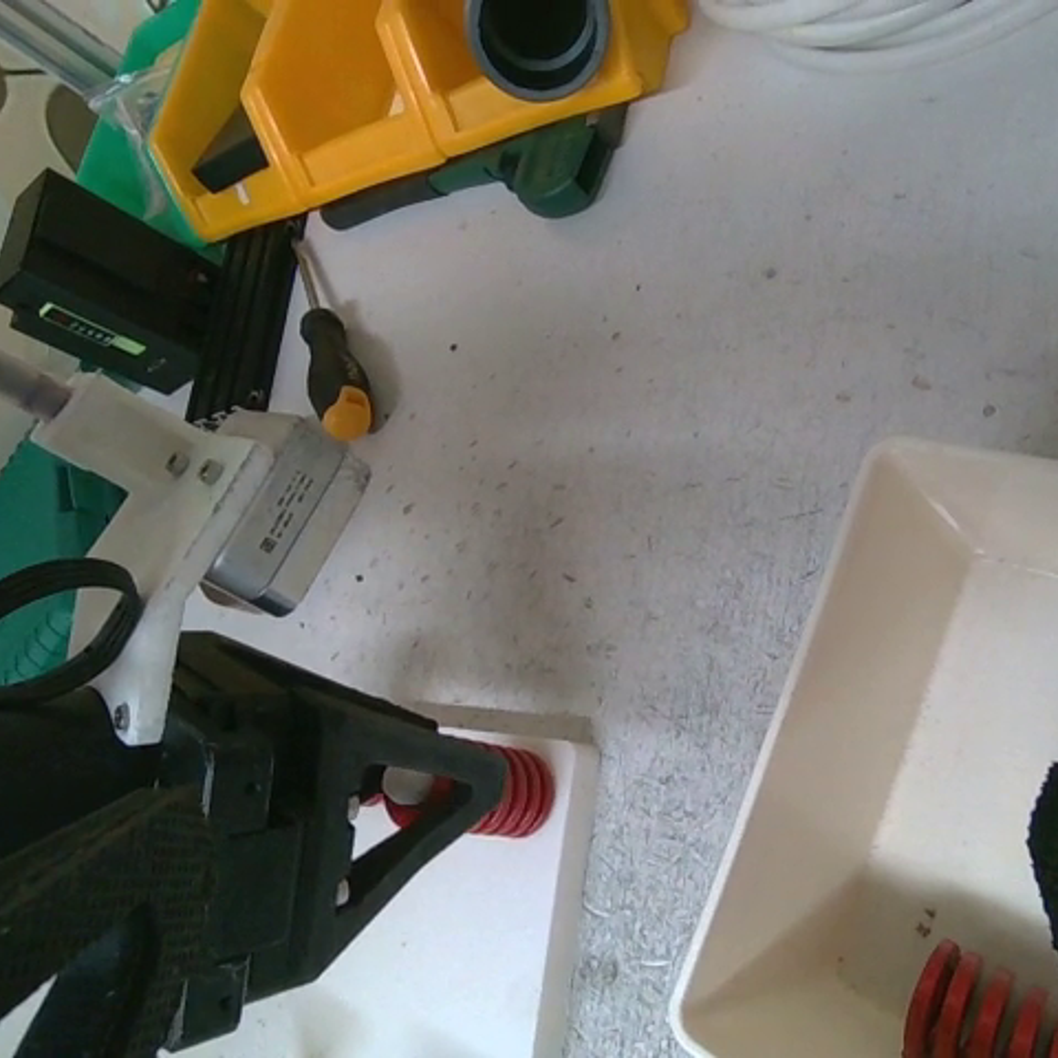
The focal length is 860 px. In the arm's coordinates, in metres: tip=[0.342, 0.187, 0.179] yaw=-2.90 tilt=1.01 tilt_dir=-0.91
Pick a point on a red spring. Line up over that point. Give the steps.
Red spring: at (964, 1015)
Spot straight below the gripper: (964, 865)
Error right in the picture ~ 0.000 m
Error up in the picture ~ -0.033 m
Picture right, in the arm's axes = (cos(yaw), sin(yaw)) = (cos(-2.90), sin(-2.90)) = (-0.971, -0.239)
Picture up, in the arm's axes = (-sin(yaw), cos(yaw)) = (0.239, -0.971)
Move = error right * picture right + error up * picture up = 0.000 * (-0.971, -0.239) + (-0.033) * (0.239, -0.971) = (-0.008, 0.032) m
Target = tip + move = (0.342, 0.187) + (-0.008, 0.032) = (0.334, 0.219) m
Length of the move = sqrt((-0.008)**2 + 0.032**2) = 0.033 m
Lined up already (within 0.02 m)? 0.033 >= 0.02, so no
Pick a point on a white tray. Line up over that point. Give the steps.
White tray: at (1008, 627)
Spot straight below the gripper: (964, 865)
Error right in the picture ~ 0.022 m
Error up in the picture ~ 0.060 m
Picture right, in the arm's axes = (cos(yaw), sin(yaw)) = (cos(-2.90), sin(-2.90)) = (-0.971, -0.239)
Picture up, in the arm's axes = (-sin(yaw), cos(yaw)) = (0.239, -0.971)
Move = error right * picture right + error up * picture up = 0.022 * (-0.971, -0.239) + 0.060 * (0.239, -0.971) = (-0.007, -0.064) m
Target = tip + move = (0.342, 0.187) + (-0.007, -0.064) = (0.335, 0.123) m
Length of the move = sqrt((-0.007)**2 + (-0.064)**2) = 0.064 m
Lined up already (within 0.02 m)? 0.064 >= 0.02, so no
